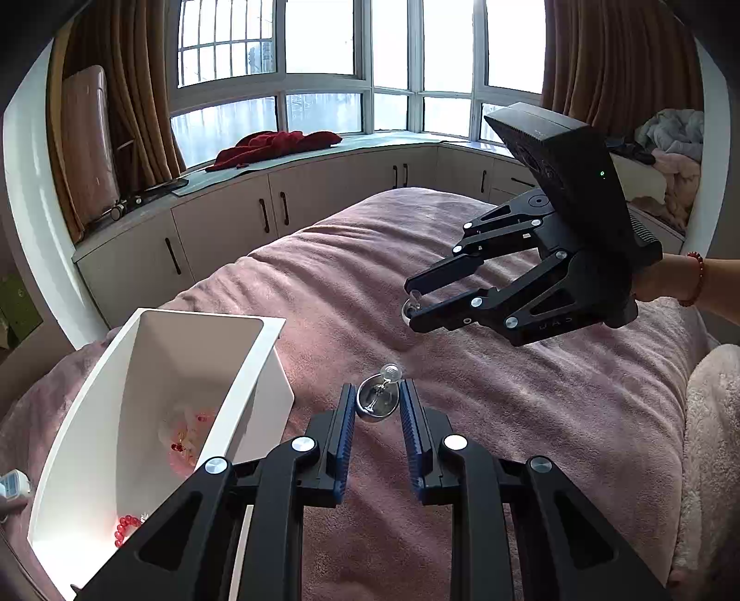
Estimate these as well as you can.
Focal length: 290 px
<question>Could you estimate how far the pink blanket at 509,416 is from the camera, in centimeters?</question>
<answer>It's 23 cm away.</answer>
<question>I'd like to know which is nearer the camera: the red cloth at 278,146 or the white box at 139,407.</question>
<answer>The white box is closer to the camera.</answer>
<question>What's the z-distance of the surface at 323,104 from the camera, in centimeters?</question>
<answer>Around 141 cm.</answer>
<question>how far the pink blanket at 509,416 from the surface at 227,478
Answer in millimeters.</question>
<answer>About 240 mm.</answer>
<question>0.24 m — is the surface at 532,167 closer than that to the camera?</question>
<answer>Yes</answer>
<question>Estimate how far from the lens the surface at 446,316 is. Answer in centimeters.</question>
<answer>It's 18 cm away.</answer>
